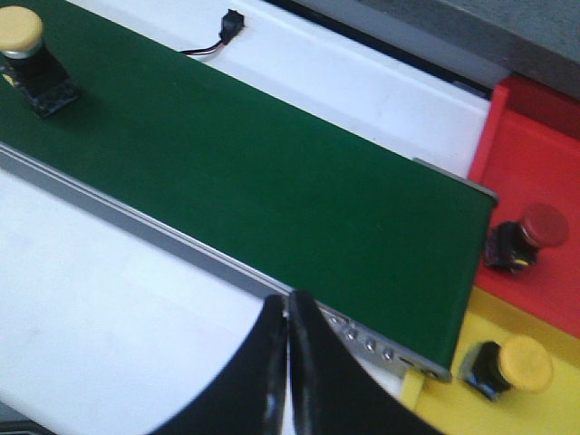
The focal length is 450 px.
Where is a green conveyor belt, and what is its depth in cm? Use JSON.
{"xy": [347, 221], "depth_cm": 35.2}
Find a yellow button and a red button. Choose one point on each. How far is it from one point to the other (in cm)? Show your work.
Yellow button: at (526, 367), depth ≈ 31.3 cm
Red button: at (546, 228), depth ≈ 36.1 cm
Offset in the image plane ≈ 10.3 cm
Depth offset = 36.1 − 31.3 = 4.8 cm
Total distance = √(offset in the image plane² + depth offset²) = √(10.3² + 4.8²) = 11.4 cm
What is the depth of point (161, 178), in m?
0.348
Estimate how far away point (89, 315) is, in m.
0.366
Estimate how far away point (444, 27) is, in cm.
45.7
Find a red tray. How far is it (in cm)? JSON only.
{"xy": [526, 160], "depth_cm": 48.1}
